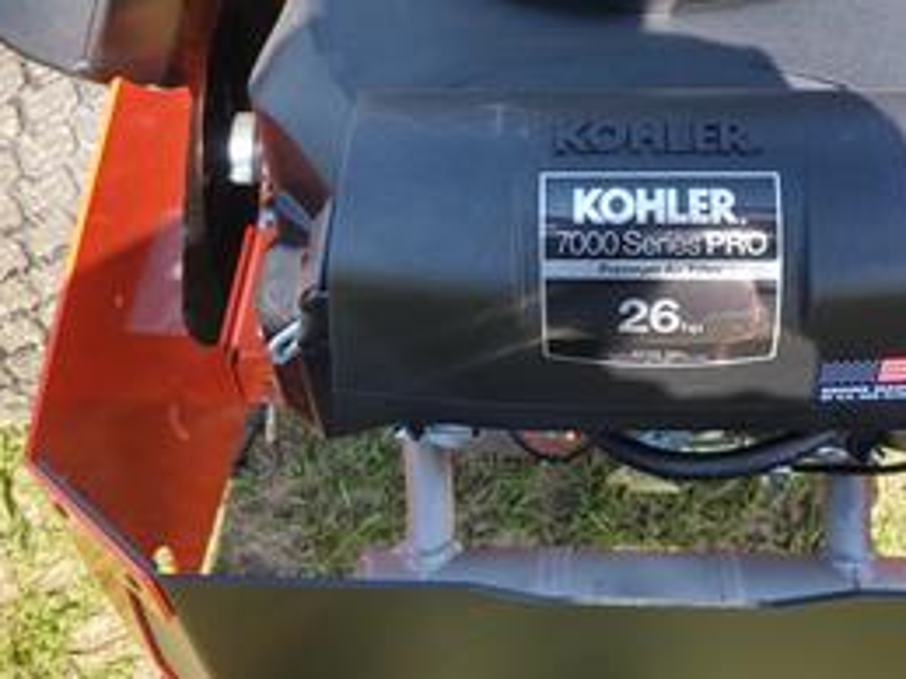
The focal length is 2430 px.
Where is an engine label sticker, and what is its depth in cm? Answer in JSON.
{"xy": [662, 267], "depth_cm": 117.2}
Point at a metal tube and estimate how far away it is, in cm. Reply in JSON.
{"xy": [428, 505], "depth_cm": 144.0}
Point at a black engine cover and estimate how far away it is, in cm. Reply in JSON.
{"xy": [652, 180], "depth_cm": 117.4}
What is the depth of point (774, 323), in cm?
118.4
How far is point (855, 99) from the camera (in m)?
1.199
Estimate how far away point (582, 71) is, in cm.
123.1
